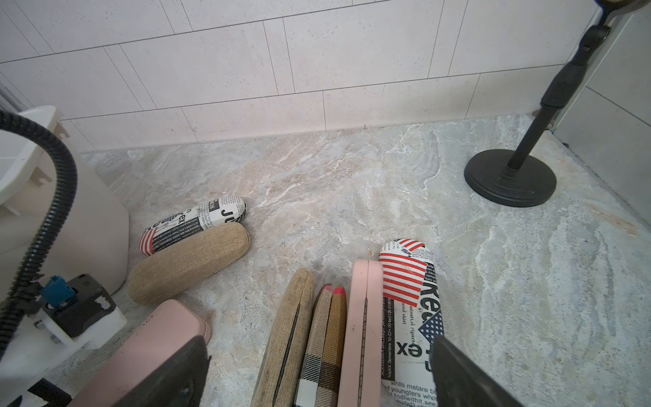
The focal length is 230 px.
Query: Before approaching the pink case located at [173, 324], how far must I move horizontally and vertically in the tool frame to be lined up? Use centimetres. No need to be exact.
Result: You'd move 16 centimetres left and 13 centimetres down.
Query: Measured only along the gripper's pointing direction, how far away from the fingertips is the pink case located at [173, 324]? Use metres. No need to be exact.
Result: 0.12 metres along the approach axis.
